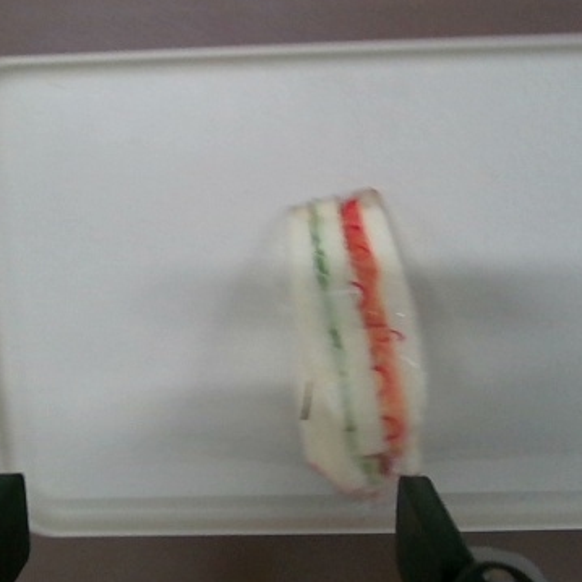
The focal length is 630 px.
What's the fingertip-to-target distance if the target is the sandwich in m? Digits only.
0.149
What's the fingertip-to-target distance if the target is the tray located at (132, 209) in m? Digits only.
0.199
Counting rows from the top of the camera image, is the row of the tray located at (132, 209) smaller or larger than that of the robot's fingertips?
smaller
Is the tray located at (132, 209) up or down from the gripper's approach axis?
up
